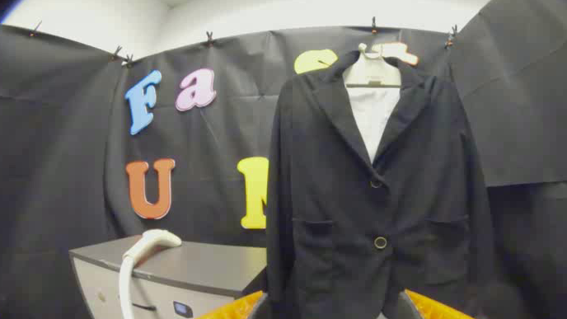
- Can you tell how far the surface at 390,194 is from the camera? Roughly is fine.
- 47 centimeters
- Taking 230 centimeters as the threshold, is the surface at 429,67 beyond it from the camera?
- no
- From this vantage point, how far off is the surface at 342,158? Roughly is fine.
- 51 centimeters
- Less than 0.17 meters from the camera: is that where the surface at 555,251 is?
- no
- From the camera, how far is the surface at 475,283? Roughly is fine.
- 42 centimeters
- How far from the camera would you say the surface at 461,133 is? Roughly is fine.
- 49 centimeters
